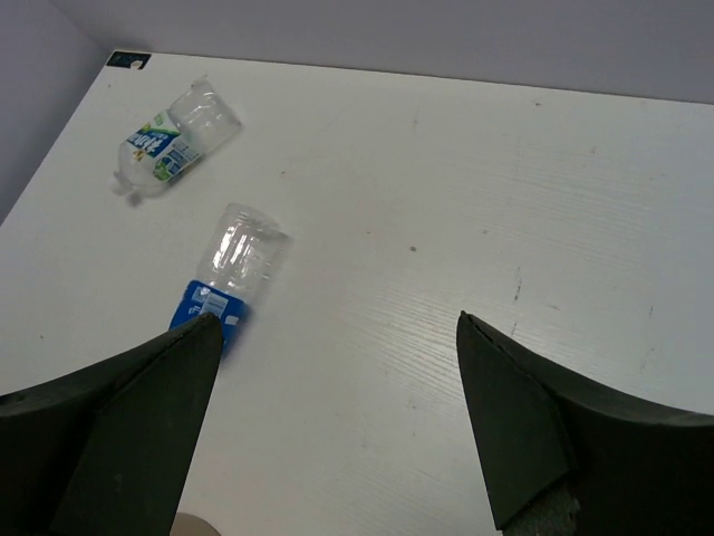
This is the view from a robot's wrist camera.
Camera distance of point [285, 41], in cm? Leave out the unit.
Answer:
58.7
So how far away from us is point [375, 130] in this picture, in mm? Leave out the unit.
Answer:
528
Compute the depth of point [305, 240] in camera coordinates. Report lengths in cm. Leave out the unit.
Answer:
50.7
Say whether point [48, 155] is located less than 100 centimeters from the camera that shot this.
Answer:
yes
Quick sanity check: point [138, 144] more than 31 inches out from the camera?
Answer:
no
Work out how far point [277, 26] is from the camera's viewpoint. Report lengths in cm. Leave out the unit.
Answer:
56.3
